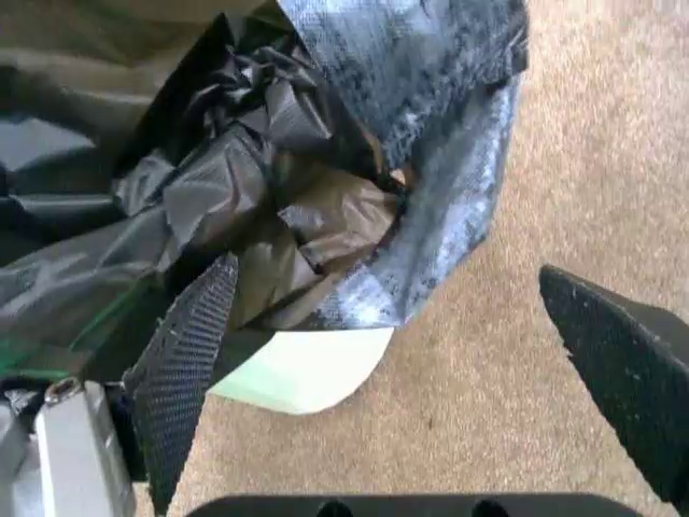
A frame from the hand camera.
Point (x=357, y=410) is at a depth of 0.355 metres.
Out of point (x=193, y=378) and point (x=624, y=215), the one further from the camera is point (x=624, y=215).
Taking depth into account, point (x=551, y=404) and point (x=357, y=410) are 0.178 metres apart.
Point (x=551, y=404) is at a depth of 0.304 metres.
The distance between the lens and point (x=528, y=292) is 0.335 metres.
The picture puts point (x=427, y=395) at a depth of 0.338 metres.
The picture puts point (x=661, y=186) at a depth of 0.327 metres.
